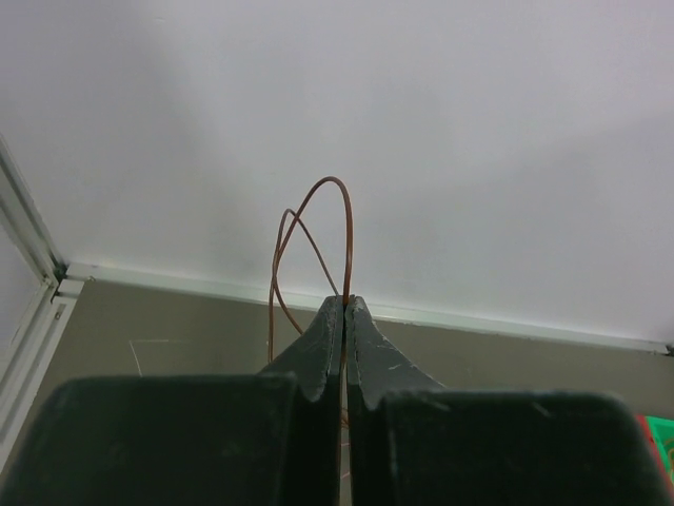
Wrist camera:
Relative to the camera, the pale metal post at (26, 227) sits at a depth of 53 centimetres.
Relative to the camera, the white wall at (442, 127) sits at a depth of 44 centimetres.
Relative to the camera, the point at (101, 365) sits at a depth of 55 centimetres.
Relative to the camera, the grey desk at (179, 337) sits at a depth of 60 centimetres.
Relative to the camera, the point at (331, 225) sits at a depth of 57 centimetres.
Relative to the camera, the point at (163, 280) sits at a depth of 65 centimetres.
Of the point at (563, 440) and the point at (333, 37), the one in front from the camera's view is the point at (563, 440).
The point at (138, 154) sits 47 centimetres from the camera.
